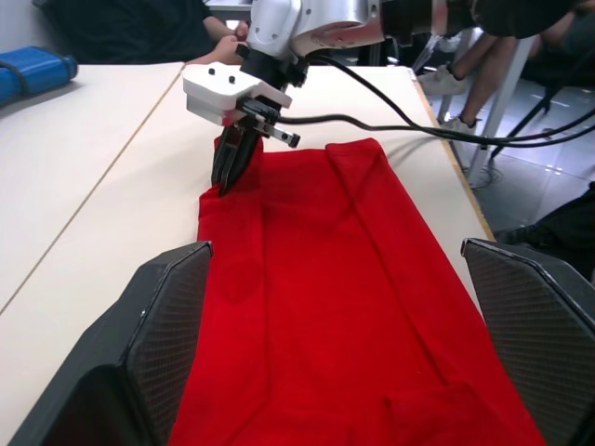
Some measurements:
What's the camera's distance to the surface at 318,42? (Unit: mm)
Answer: 311
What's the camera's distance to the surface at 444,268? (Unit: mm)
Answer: 293
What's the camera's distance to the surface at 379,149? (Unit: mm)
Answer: 420
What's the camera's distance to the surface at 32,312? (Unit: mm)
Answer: 280
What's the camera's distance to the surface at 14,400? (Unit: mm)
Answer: 230
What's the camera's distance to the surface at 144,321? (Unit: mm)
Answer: 61
